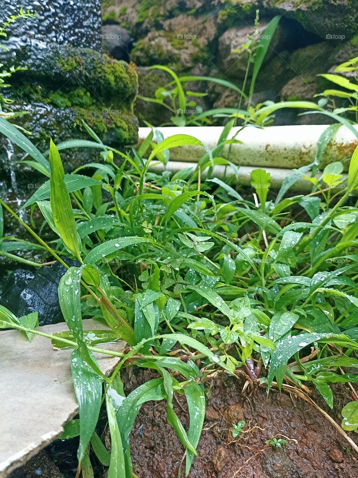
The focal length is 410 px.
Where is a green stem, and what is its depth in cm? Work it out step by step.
Position in the image: (322, 223)
Edge pixels: (297, 253), (349, 192)
Size in the image = sqrt((349 - 297)^2 + (253 - 192)^2) = 80 px
Actual size: about 9.6 cm
Distance = focal length * actual size / size in the image = 410 * 9.6 / 80 = 49.2 cm
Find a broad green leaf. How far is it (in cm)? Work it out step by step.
Position in the image: (62, 203)
Edge pixels: (50, 139), (80, 261)
Size in the image = sqrt((80 - 50)^2 + (261 - 139)^2) = 126 px
Actual size: about 11.5 cm
Distance = focal length * actual size / size in the image = 410 * 11.5 / 126 = 37.4 cm
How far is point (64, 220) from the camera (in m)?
0.381
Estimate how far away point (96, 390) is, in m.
0.360
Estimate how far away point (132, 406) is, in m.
0.366
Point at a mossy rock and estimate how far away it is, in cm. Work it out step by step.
Position in the image: (83, 74)
Edge pixels: (30, 61), (136, 85)
Size in the image = sqrt((136 - 30)^2 + (85 - 61)^2) = 109 px
Actual size: about 17.7 cm
Distance = focal length * actual size / size in the image = 410 * 17.7 / 109 = 66.6 cm
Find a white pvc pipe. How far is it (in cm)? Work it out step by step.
Position in the image: (241, 174)
Edge pixels: (149, 165), (344, 178)
Size in the image = sqrt((344 - 149)^2 + (178 - 165)^2) = 195 px
Actual size: about 32.9 cm
Distance = focal length * actual size / size in the image = 410 * 32.9 / 195 = 69.2 cm
